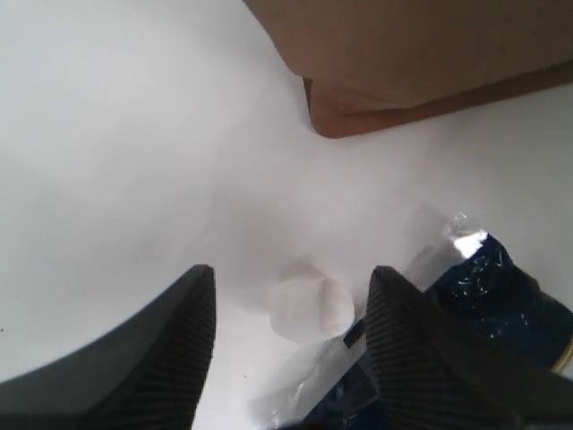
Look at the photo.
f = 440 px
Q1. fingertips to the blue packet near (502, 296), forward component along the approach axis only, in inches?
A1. 0.5 inches

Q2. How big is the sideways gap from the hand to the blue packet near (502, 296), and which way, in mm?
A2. 63 millimeters right

